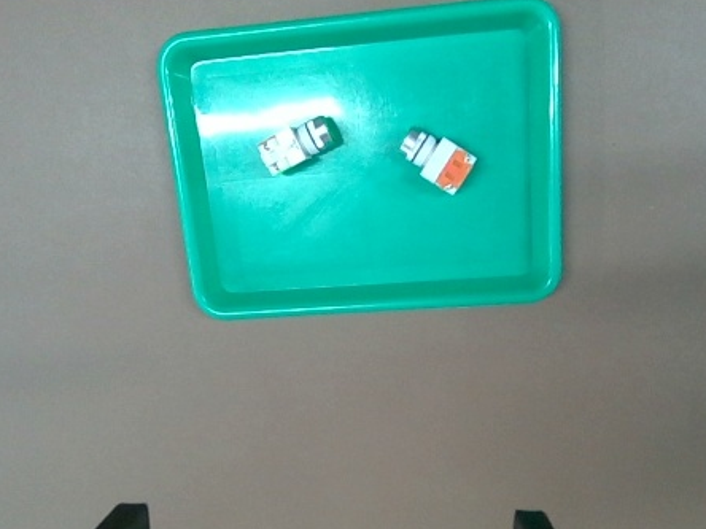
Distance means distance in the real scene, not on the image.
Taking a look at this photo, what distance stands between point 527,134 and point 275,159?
0.715 feet

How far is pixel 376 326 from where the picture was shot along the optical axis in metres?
0.59

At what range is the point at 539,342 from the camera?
57.5 centimetres

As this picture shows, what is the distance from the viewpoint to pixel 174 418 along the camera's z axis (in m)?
0.63

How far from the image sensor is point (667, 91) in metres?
0.52

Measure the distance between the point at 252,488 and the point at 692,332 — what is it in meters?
0.46

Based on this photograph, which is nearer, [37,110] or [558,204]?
[558,204]

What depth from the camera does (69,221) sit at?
1.977ft

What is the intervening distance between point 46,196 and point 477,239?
40.9cm

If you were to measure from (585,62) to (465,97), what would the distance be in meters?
0.10

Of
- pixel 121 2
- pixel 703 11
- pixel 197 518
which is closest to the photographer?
pixel 703 11

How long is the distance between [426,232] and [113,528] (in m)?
0.46

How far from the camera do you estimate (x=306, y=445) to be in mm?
623

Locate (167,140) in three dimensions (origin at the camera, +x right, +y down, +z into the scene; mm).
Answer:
(-169, -112, 578)

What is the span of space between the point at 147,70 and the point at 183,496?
43.0cm

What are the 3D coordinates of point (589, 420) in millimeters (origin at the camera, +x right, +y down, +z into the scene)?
(231, 152, 585)

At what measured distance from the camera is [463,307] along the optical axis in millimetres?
577

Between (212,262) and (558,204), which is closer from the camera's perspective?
(558,204)

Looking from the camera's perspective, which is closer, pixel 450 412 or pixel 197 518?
pixel 450 412

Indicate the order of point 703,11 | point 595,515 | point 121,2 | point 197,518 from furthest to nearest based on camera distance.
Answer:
point 197,518 → point 595,515 → point 121,2 → point 703,11

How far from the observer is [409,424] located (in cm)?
60.6

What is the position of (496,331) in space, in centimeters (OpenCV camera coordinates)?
(13.6, 6.4, 57.8)

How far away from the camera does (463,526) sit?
2.041ft
